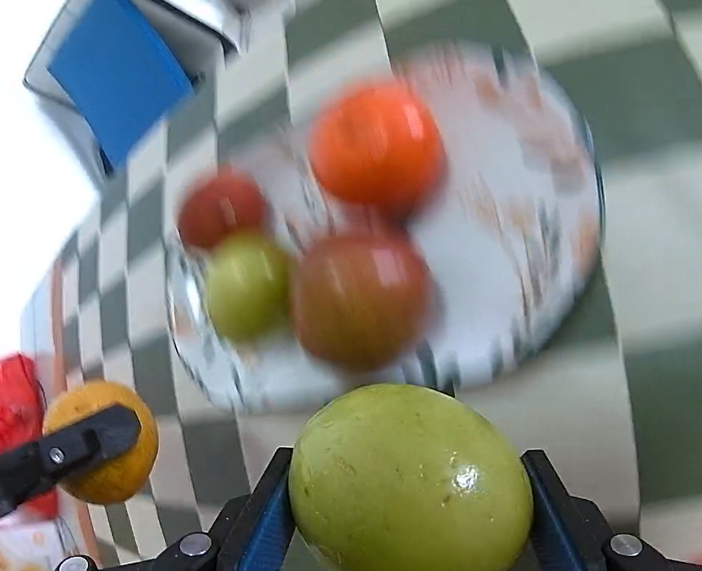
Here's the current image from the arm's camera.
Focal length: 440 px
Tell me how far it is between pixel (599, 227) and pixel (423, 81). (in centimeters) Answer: 10.8 cm
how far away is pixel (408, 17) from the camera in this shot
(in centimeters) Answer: 23.4 cm
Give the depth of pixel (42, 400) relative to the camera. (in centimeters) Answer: 58.6 cm
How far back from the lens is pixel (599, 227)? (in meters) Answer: 0.157 m
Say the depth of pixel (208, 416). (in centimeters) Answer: 29.3 cm
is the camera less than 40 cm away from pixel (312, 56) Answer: Yep
